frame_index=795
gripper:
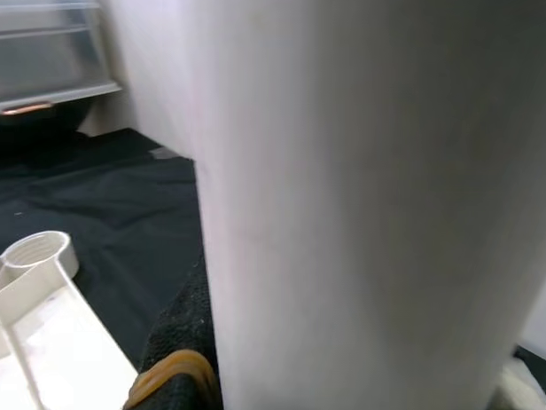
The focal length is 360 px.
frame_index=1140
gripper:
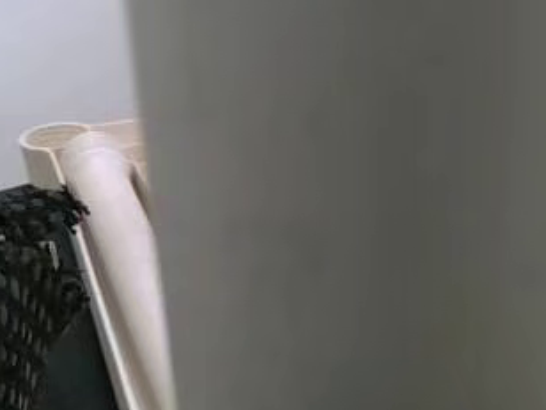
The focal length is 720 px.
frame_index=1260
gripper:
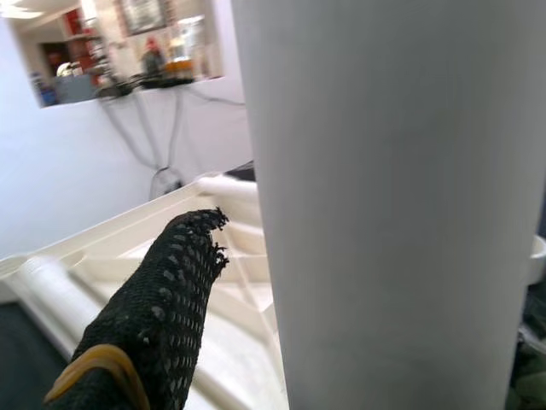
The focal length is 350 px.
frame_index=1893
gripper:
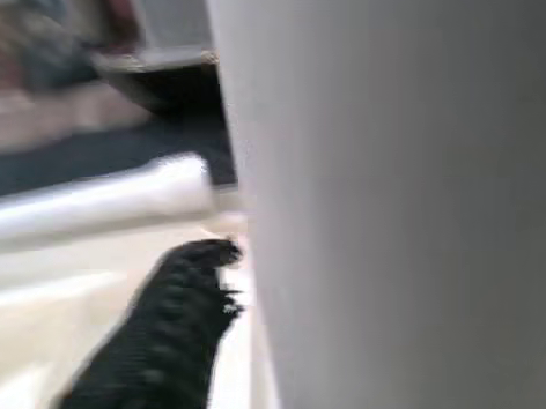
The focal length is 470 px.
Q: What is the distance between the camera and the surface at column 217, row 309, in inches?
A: 3.3 in.
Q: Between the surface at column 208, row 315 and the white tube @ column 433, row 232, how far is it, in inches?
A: 1.7 in.
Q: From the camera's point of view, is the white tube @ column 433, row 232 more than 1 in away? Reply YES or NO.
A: YES.
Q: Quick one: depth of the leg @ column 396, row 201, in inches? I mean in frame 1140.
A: 2.2 in.
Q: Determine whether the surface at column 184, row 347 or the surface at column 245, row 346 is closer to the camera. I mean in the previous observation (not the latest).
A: The surface at column 184, row 347.
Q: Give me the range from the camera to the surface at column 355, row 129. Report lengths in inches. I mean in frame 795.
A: 1.9 in.
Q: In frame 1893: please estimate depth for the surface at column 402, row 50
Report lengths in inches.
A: 1.8 in.
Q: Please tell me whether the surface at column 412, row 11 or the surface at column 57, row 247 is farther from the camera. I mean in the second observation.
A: The surface at column 57, row 247.
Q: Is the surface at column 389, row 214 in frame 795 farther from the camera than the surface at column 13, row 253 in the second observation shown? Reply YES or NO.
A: NO.
